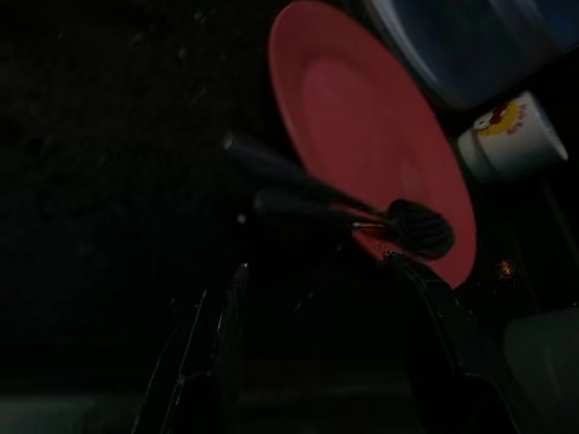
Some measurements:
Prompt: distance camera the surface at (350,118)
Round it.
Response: 25 cm

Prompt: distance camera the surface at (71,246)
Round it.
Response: 11 cm

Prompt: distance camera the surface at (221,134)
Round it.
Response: 17 cm

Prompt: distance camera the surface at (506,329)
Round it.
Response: 30 cm

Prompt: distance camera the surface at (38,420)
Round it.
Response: 10 cm

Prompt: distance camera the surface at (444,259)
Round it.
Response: 23 cm

